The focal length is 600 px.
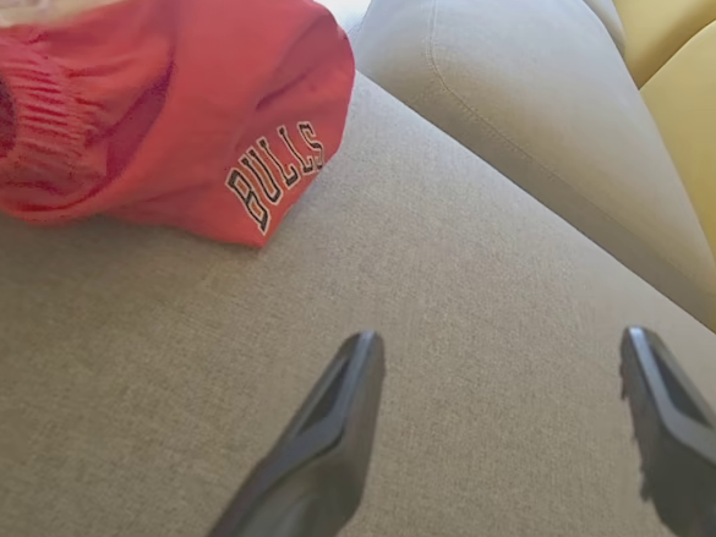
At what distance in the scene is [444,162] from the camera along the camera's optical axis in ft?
1.374

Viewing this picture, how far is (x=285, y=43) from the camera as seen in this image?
0.237 m

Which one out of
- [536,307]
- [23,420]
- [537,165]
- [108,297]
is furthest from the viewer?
[537,165]

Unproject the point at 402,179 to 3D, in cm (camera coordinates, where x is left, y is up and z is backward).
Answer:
(-2.7, 5.4, -36.7)

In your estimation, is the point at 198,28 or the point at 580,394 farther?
the point at 580,394

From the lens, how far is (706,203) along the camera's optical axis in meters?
1.008

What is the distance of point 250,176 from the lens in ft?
0.857

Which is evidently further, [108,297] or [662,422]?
[108,297]

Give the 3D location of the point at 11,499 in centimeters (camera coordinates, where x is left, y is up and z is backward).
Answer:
(8.8, -6.0, -17.3)

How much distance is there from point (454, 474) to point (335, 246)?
118 millimetres

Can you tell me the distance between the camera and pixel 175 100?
0.210 metres

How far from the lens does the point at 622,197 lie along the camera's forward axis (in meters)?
0.715

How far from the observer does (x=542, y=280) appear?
1.238ft

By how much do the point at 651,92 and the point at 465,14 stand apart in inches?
38.21

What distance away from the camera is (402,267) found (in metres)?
0.306

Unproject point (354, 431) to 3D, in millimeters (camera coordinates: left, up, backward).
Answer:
(0, -23, -85)

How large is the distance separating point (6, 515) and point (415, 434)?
5.26 inches

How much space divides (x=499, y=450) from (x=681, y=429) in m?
0.199

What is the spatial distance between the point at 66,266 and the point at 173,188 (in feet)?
0.141

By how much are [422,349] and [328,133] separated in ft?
0.369

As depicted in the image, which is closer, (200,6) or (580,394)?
(200,6)

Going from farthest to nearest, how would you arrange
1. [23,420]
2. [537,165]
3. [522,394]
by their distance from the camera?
[537,165]
[522,394]
[23,420]

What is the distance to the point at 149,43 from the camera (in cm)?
22.3
